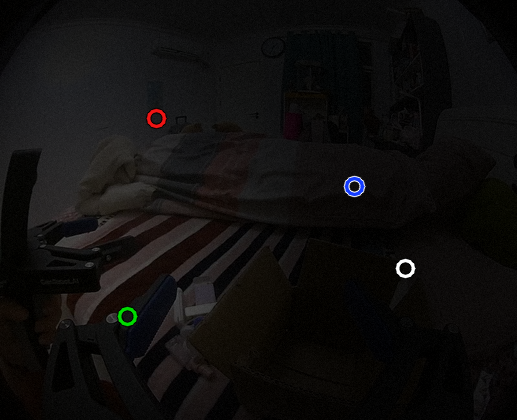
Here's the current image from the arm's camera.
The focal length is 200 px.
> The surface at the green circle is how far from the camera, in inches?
2.6
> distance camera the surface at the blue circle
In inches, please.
19.3
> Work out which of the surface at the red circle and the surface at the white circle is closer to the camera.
surface at the white circle
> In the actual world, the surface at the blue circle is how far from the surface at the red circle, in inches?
105.5
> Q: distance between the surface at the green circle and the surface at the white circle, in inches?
21.4
